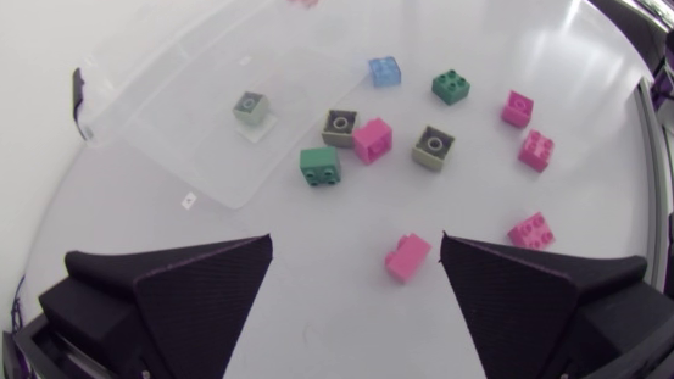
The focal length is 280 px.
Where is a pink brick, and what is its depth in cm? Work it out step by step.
Position in the image: (406, 258)
Opposite edges: (393, 274), (419, 237)
Apparent size = sqrt((419 - 393)^2 + (274 - 237)^2) = 45 px
True size ≈ 3.3 cm
Distance = focal length * true size / apparent size = 280 * 3.3 / 45 = 20.5 cm
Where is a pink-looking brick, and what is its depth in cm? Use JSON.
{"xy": [535, 152], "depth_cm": 23.1}
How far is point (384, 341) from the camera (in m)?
0.186
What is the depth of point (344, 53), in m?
0.356
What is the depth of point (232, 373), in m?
0.176
